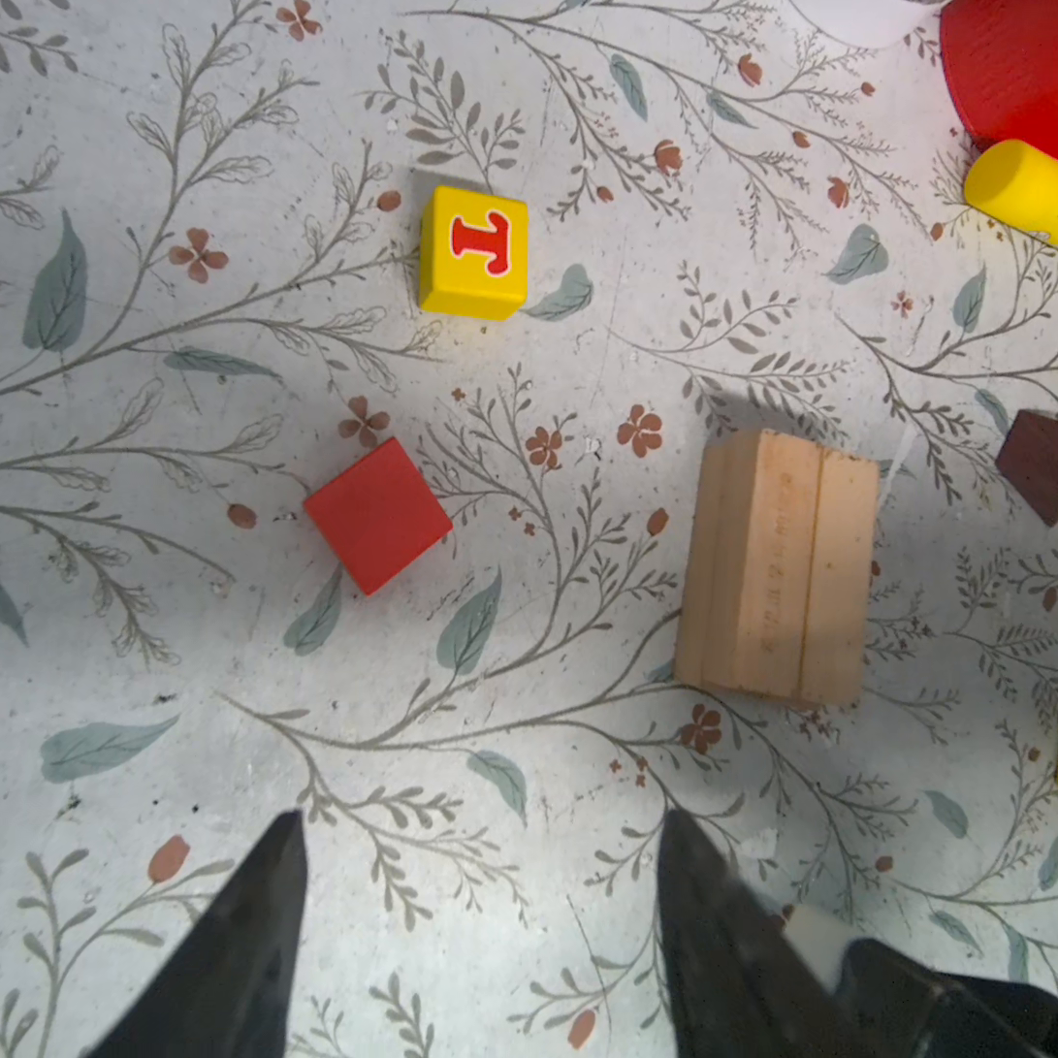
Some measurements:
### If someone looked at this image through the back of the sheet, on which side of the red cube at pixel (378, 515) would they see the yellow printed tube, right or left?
Left

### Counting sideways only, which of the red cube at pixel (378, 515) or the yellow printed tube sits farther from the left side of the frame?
The yellow printed tube

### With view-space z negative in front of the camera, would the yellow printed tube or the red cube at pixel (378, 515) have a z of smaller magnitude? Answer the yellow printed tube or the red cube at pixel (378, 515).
The red cube

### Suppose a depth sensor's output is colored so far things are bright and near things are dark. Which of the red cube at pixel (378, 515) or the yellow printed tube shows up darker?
The red cube

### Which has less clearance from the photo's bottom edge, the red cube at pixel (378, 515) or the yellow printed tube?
The red cube

